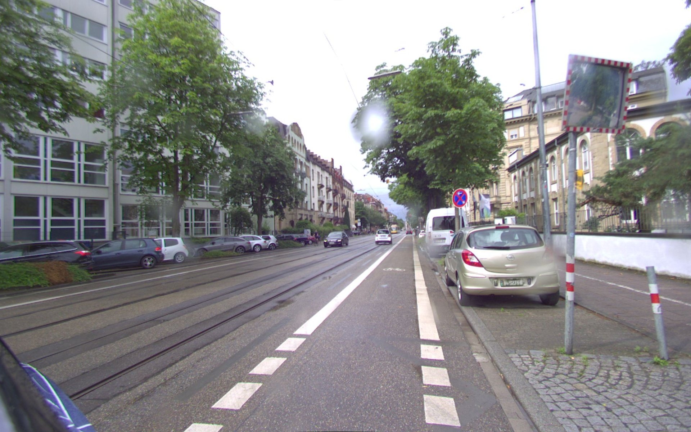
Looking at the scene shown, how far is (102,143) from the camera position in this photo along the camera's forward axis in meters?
21.9

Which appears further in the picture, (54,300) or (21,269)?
(21,269)

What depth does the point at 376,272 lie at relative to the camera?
1164cm

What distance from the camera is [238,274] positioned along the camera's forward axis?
12.4m

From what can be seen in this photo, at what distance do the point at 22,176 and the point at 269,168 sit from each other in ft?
58.5

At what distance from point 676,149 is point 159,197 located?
115 ft

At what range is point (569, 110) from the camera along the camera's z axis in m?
3.51

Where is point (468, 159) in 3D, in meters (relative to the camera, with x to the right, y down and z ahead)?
(5.54, -2.33, 15.46)

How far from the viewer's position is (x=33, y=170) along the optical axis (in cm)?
2574

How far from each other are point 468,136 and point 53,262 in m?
15.1

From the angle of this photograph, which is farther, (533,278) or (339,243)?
(339,243)

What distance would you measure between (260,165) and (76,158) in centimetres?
1311

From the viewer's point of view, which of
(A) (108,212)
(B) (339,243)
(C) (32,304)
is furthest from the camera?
(B) (339,243)

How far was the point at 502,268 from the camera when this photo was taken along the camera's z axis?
20.1 ft

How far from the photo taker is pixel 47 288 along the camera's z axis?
453 inches

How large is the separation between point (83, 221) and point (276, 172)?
17934 mm

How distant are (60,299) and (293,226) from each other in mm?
52194

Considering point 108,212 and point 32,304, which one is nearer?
point 32,304

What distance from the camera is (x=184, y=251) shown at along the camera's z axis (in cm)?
2016

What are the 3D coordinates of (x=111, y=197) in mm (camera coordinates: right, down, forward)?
(-16282, -1228, 25527)

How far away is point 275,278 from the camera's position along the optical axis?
450 inches

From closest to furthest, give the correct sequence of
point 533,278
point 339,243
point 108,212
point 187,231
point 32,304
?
point 533,278 < point 32,304 < point 108,212 < point 339,243 < point 187,231

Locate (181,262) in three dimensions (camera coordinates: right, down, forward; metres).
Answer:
(-8.86, 2.62, 20.12)
